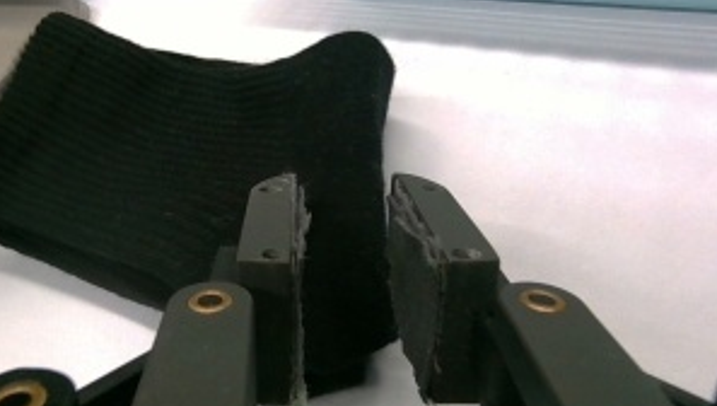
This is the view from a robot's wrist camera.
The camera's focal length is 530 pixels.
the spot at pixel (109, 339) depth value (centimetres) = 13.6
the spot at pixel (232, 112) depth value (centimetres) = 13.6
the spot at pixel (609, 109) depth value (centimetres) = 16.3
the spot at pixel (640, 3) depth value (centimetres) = 18.7
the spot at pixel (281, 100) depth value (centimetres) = 13.2
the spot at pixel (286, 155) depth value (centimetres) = 12.3
